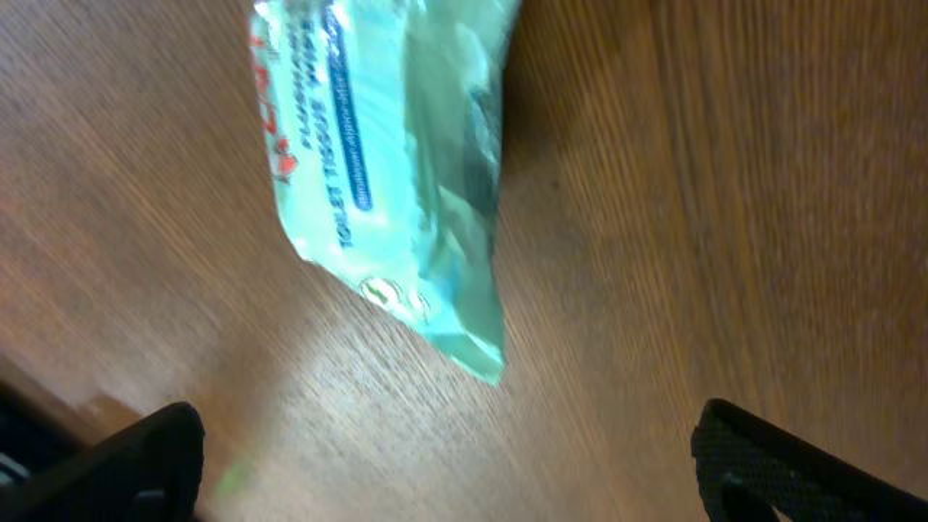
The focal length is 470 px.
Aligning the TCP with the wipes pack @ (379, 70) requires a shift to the left.
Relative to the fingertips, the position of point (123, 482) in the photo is lower.
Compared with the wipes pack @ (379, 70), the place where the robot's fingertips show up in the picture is lower.
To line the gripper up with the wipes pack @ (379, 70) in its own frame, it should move 0.7 inches left and 2.5 inches up.
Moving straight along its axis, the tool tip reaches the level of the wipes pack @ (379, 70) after 1.6 inches.
